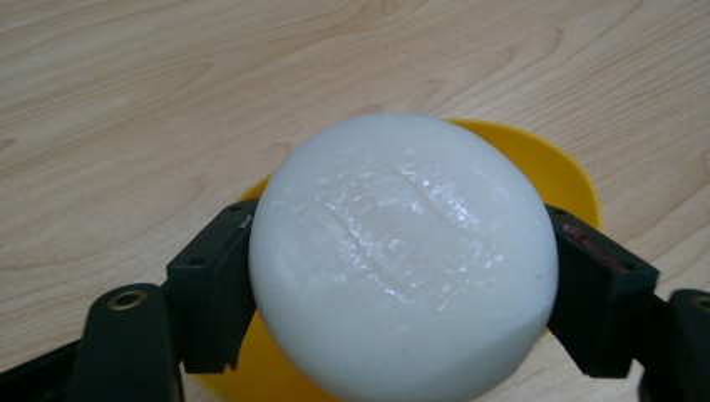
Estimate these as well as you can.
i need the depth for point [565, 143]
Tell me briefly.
The depth of point [565, 143] is 0.180 meters.
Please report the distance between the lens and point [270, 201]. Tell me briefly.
Point [270, 201] has a depth from the camera of 0.077 meters.
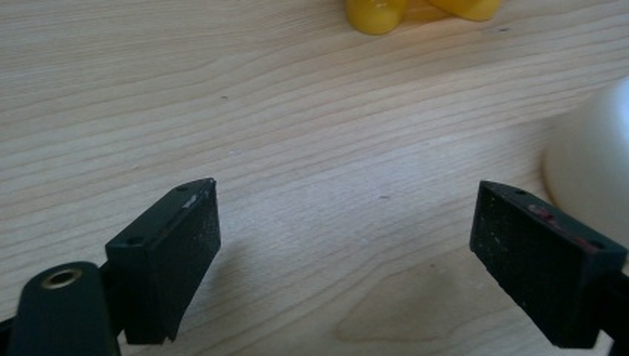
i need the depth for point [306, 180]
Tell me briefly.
The depth of point [306, 180] is 0.123 meters.
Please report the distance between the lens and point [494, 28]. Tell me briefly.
Point [494, 28] has a depth from the camera of 0.176 meters.
